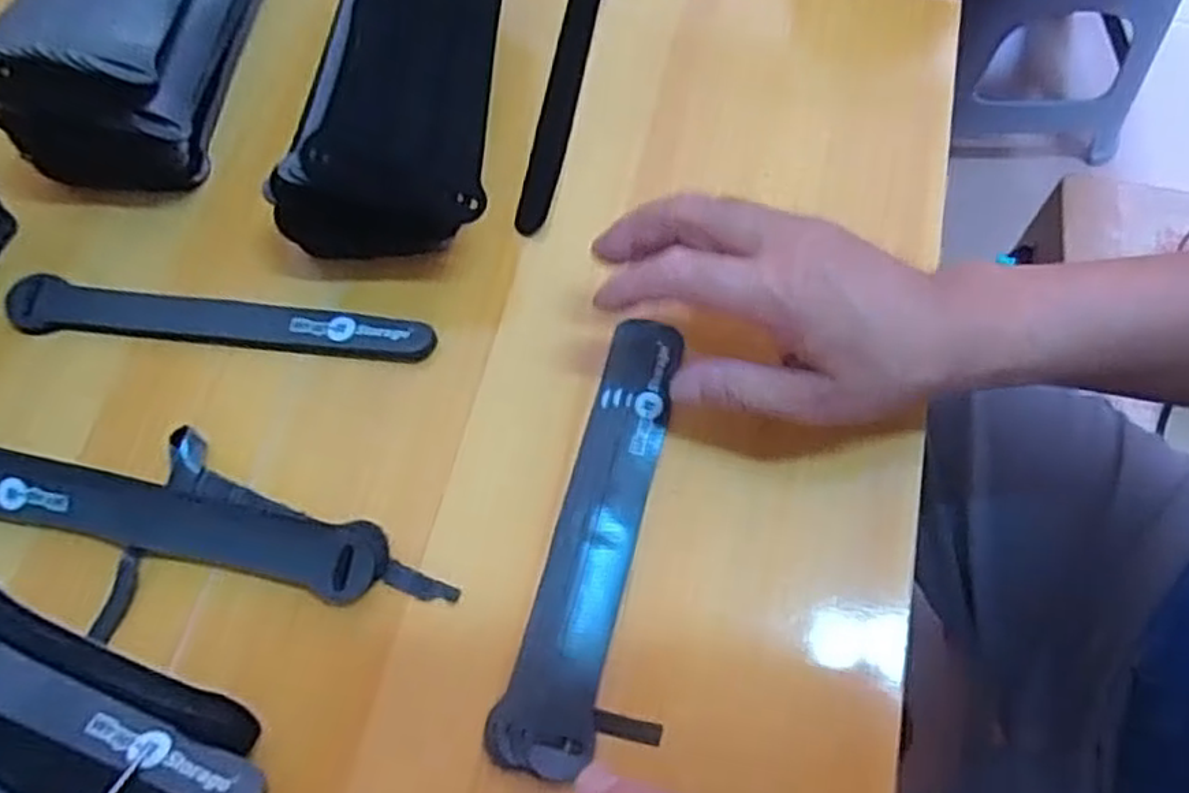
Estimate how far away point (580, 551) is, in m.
0.373
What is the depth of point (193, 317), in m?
0.407
